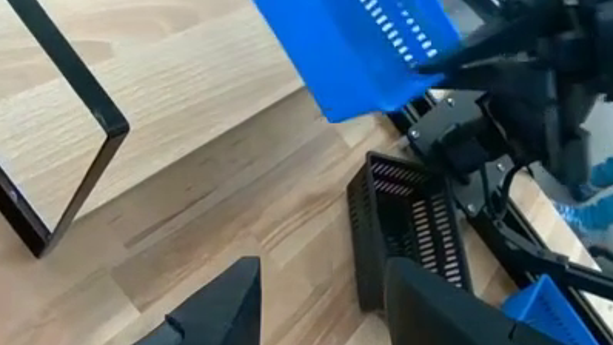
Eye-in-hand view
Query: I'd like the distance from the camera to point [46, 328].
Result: Point [46, 328] sits about 31.5 centimetres away.
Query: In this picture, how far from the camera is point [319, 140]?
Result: Point [319, 140] sits about 53.1 centimetres away.
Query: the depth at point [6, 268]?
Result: About 31.6 centimetres from the camera.
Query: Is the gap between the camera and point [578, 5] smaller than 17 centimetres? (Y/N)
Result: N
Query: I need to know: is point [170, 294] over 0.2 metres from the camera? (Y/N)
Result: Y
